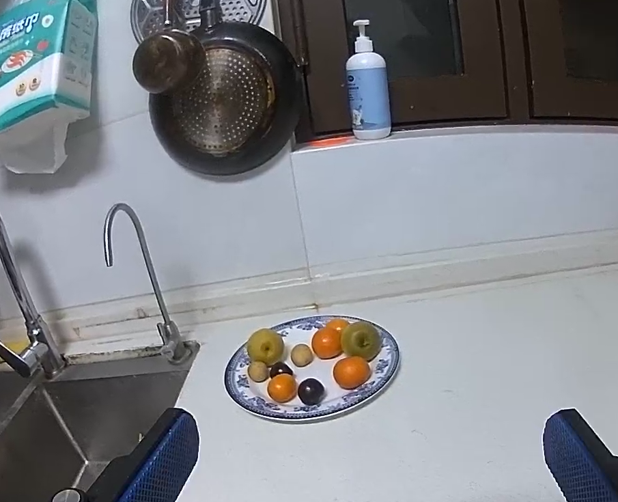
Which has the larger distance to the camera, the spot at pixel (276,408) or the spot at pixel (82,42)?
The spot at pixel (82,42) is further.

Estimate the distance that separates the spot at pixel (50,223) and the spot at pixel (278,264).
About 43.2 centimetres, straight-line.

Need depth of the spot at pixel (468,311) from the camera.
I'd say 58.3 centimetres.

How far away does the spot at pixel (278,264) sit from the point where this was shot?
Estimated at 67.7 centimetres.

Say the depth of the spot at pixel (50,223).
About 66.2 centimetres from the camera.

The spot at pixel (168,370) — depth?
It's 59.7 centimetres away.

